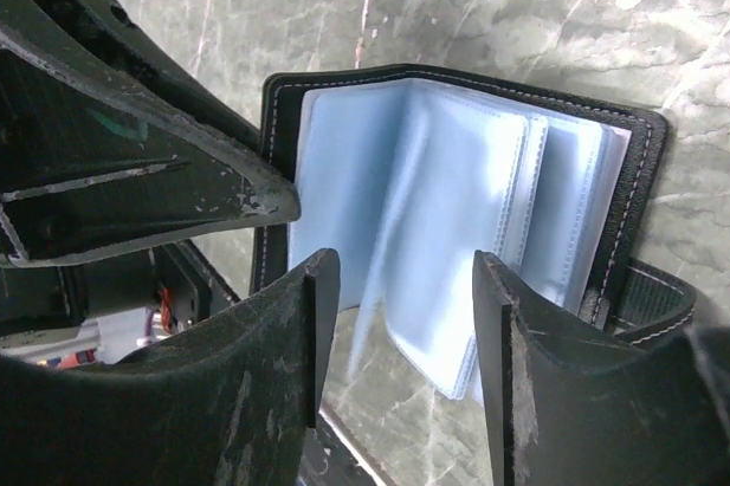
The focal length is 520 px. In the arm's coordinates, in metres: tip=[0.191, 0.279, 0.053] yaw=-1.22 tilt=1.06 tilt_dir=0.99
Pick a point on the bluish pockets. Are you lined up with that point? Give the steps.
Bluish pockets: at (434, 180)
Spot straight below the gripper: (462, 252)
Offset right in the image ≈ -0.012 m
Offset up in the image ≈ 0.022 m
Image right, in the arm's axes = (cos(yaw), sin(yaw)) = (cos(-1.22), sin(-1.22)) = (0.344, -0.939)
Image up, in the arm's axes = (-sin(yaw), cos(yaw)) = (0.939, 0.344)
Move = offset right × image right + offset up × image up = -0.012 × (0.344, -0.939) + 0.022 × (0.939, 0.344) = (0.017, 0.019) m
Target = tip + move = (0.191, 0.279) + (0.017, 0.019) = (0.208, 0.298) m
Distance to move = √(0.017² + 0.019²) = 0.025 m
Lined up (within 0.02 m)? 0.025 ≥ 0.02, so no
